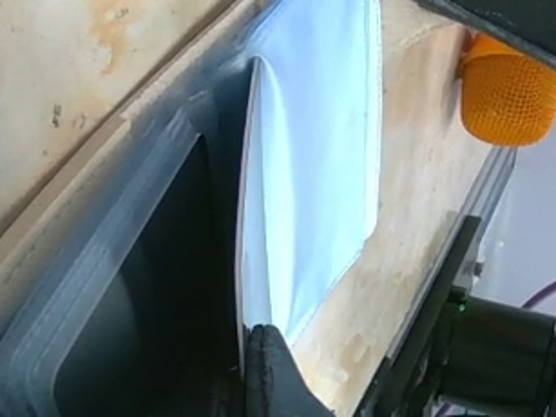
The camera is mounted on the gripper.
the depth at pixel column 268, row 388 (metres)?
0.108 m, roughly.
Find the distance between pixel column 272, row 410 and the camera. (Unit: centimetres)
I'd say 9.9 cm.
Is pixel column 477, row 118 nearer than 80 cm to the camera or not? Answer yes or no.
yes
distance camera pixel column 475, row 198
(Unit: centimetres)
About 53.8 cm.
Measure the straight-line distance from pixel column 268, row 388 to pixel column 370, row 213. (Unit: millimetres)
Approximately 129 mm.
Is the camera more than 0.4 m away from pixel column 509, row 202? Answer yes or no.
yes
